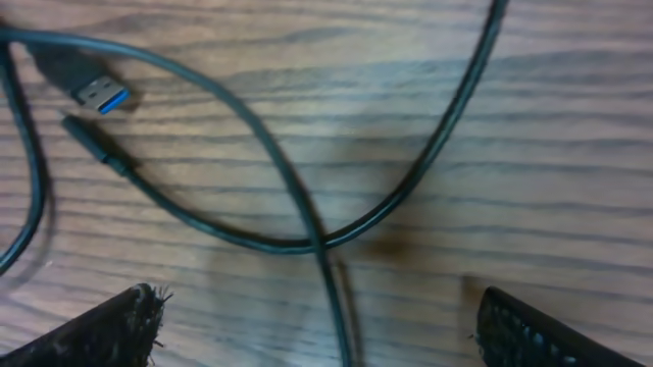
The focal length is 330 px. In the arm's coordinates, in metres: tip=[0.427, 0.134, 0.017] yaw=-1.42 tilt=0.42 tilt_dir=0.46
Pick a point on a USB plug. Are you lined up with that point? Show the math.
USB plug: pixel (73, 71)
Going straight down, the gripper lands at: (332, 277)
Gap right in the image ≈ -0.107 m
Gap up in the image ≈ 0.078 m
Image right, in the arm's axes = (cos(yaw), sin(yaw)) = (cos(-1.42), sin(-1.42)) = (0.150, -0.989)
Image up, in the arm's axes = (-sin(yaw), cos(yaw)) = (0.989, 0.150)
Move = gap right × image right + gap up × image up = -0.107 × (0.150, -0.989) + 0.078 × (0.989, 0.150) = (0.061, 0.118) m
New position = tip + move = (0.427, 0.134) + (0.061, 0.118) = (0.488, 0.252) m
Distance to move = √(0.061² + 0.118²) = 0.133 m
Lined up (within 0.02 m)? 0.133 ≥ 0.02, so no
